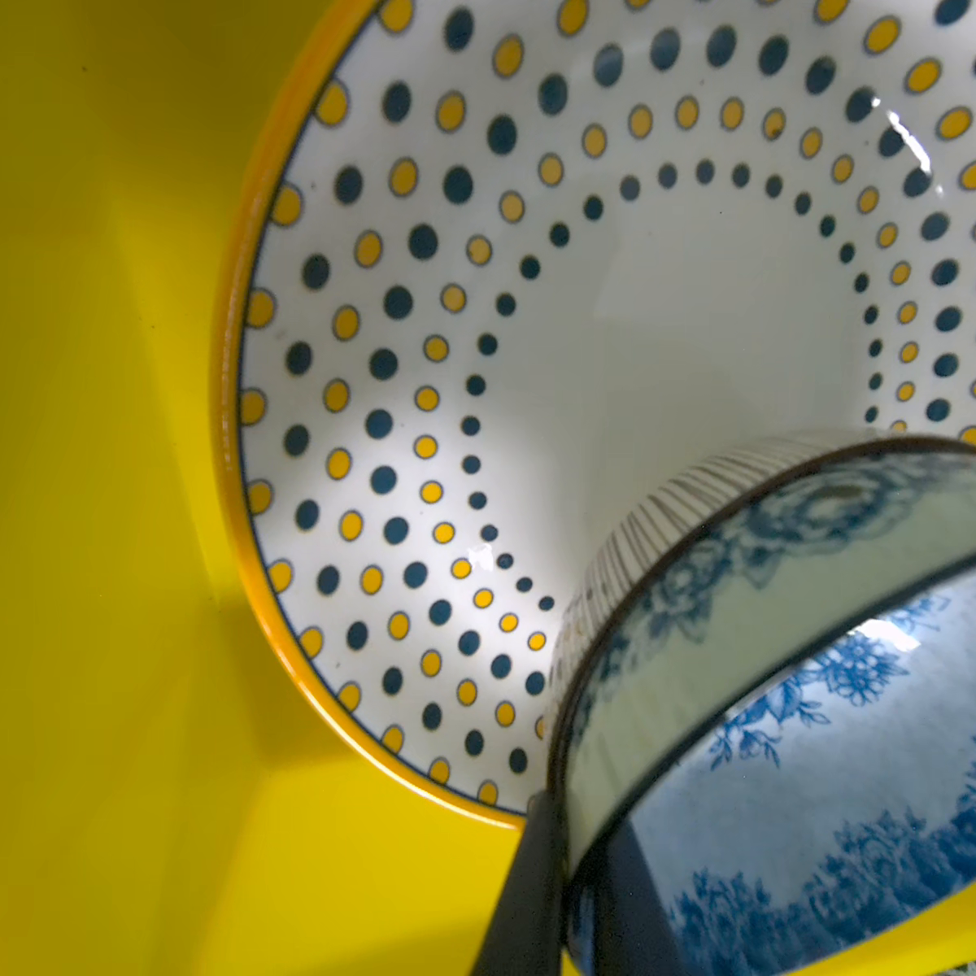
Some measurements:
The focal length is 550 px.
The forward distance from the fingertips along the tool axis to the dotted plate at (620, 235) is 0.071 meters.
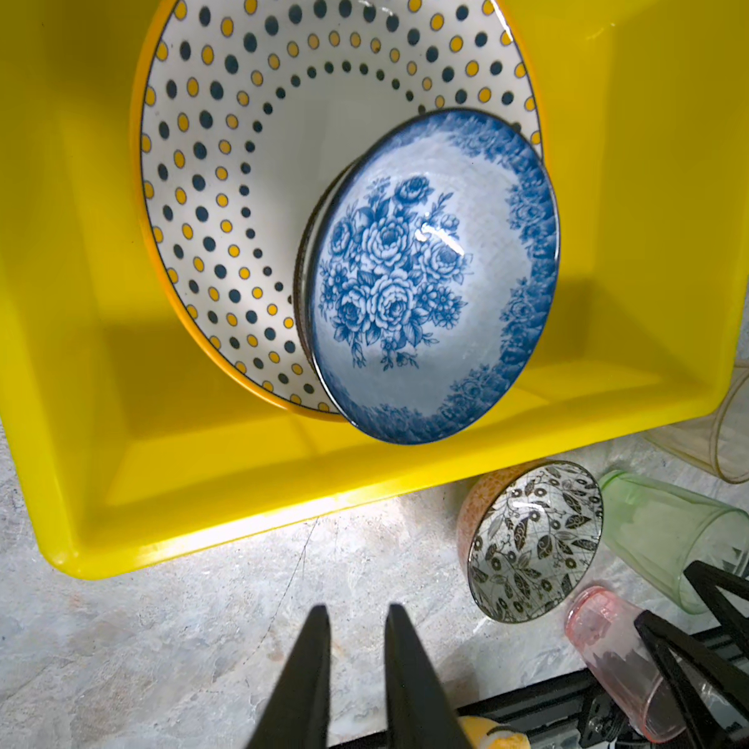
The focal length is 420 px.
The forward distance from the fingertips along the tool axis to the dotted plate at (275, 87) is 0.165 meters.
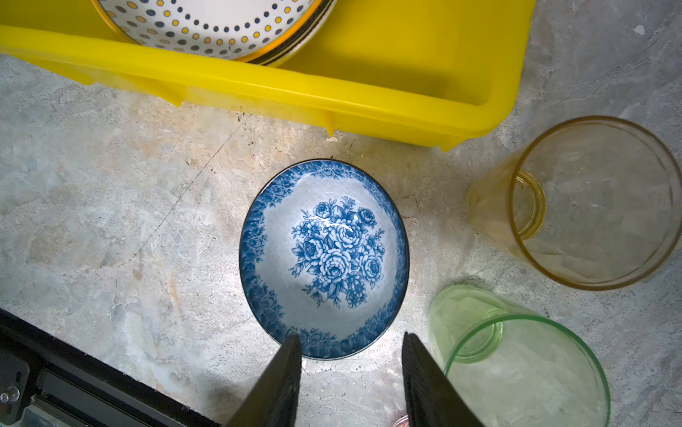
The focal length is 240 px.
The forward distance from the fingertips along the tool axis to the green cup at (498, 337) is 0.077 meters.
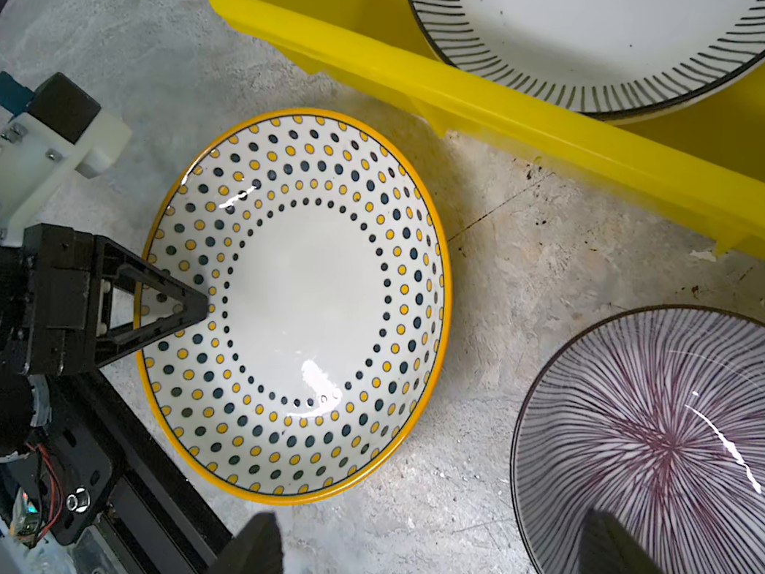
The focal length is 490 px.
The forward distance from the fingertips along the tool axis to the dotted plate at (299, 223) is 0.224 meters.
